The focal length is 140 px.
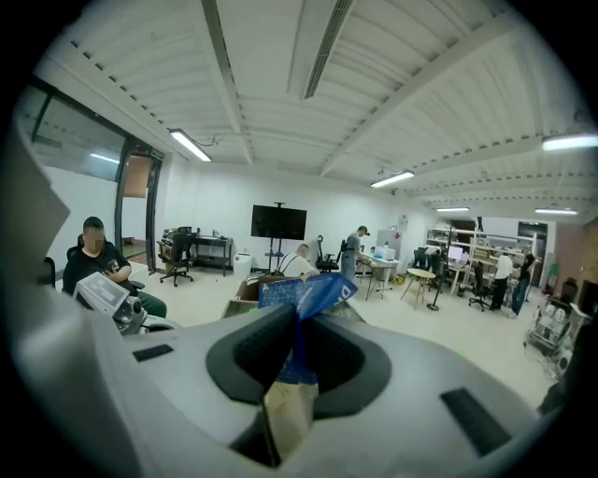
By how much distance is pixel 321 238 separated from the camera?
3.483 meters

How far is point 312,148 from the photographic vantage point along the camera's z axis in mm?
2526

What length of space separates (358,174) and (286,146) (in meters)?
1.983

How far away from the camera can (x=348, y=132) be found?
1844 mm

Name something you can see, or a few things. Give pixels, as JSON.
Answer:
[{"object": "blue packet", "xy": [306, 291]}]

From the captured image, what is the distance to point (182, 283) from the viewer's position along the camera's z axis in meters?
2.163

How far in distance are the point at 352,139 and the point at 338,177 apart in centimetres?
163.1

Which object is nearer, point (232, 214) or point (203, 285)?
point (203, 285)

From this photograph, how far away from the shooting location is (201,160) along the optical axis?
2926mm

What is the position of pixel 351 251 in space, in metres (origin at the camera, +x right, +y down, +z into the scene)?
(0.988, 0.296, 2.626)

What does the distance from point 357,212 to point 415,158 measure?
1940 mm

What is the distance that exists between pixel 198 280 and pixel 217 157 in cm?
297.7

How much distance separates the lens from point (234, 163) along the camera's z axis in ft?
10.149

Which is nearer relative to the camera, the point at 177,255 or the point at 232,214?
the point at 177,255

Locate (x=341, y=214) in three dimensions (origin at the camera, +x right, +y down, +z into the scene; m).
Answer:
(1.068, -0.583, 3.588)

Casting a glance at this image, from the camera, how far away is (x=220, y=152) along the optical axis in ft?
9.134

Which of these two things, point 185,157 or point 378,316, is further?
point 185,157

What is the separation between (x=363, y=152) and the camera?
7.650ft
